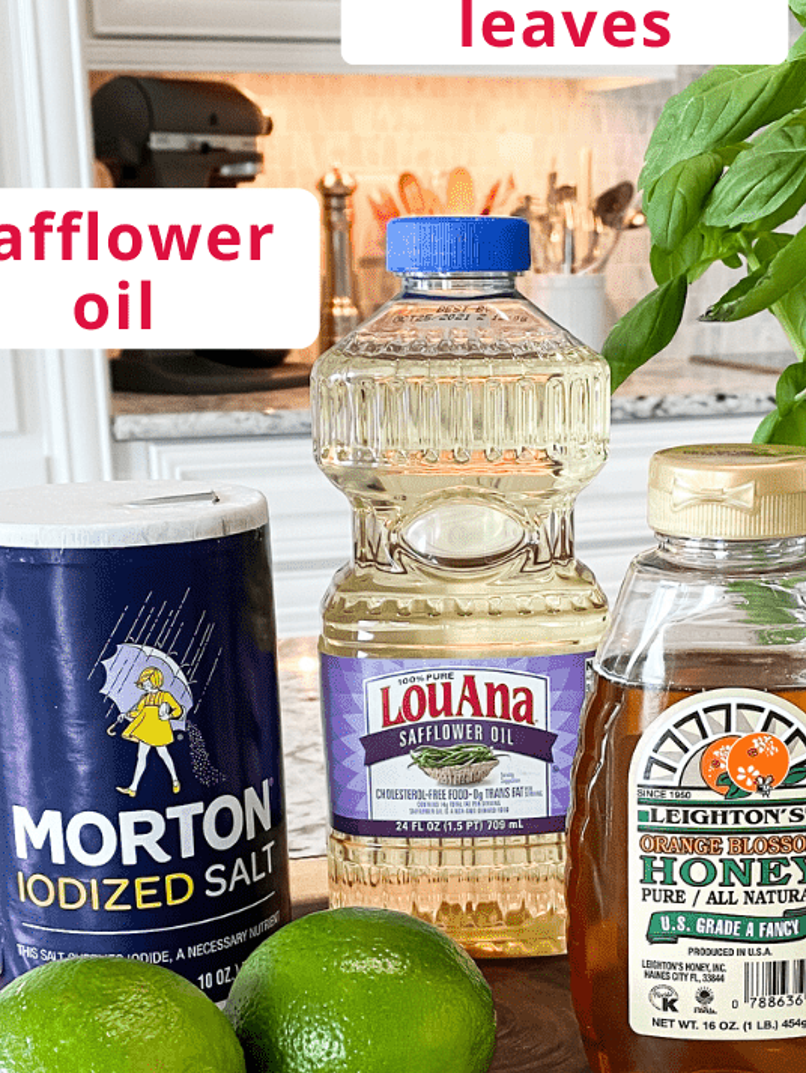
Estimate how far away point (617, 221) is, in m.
3.152
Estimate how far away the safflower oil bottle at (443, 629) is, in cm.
75.7
